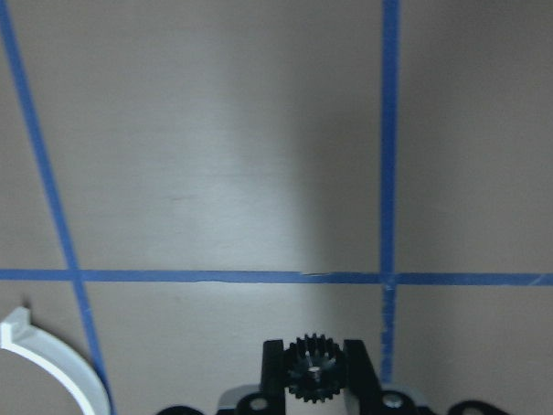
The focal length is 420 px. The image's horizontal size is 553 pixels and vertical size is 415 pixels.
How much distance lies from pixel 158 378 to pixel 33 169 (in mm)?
197

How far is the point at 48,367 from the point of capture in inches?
13.19

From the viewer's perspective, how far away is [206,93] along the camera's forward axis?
0.275 meters

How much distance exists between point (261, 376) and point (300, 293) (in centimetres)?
19.0

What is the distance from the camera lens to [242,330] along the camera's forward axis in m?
0.335

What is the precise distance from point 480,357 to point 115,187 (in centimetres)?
30.2

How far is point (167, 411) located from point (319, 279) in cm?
21.5

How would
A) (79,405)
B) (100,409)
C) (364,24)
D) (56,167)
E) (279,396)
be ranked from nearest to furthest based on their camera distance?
1. (279,396)
2. (364,24)
3. (56,167)
4. (100,409)
5. (79,405)

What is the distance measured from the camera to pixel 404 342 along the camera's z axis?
32.5 cm

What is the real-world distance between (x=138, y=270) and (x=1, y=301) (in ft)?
0.413

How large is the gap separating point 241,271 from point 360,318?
9.7 cm

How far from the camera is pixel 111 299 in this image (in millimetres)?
337

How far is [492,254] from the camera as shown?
29.4 centimetres

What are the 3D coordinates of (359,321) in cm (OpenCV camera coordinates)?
(6.4, 8.7, 32.2)

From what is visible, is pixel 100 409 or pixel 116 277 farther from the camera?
pixel 100 409

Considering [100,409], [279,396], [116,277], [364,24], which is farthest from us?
[100,409]

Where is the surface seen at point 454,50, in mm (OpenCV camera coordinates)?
(106, -93, 252)

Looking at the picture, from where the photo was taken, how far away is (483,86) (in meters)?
0.257

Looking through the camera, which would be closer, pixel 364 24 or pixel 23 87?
pixel 364 24

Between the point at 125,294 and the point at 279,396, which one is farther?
the point at 125,294

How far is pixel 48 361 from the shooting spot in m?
0.335

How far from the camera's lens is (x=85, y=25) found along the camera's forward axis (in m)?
0.267

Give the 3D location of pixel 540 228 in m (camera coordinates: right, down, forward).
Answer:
(0.178, 0.014, 0.284)
